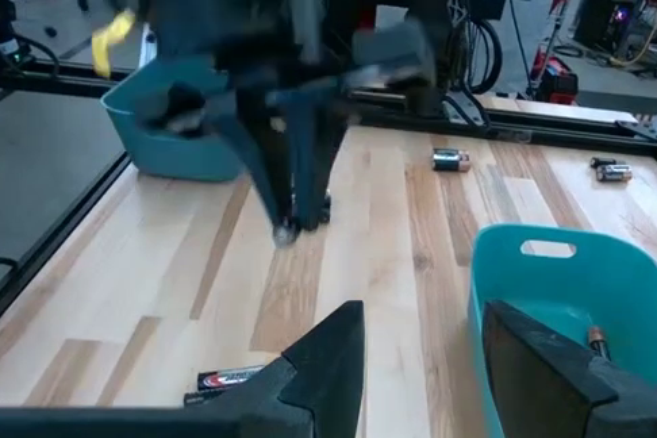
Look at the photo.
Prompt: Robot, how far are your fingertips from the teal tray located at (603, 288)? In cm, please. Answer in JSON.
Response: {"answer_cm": 32.3}

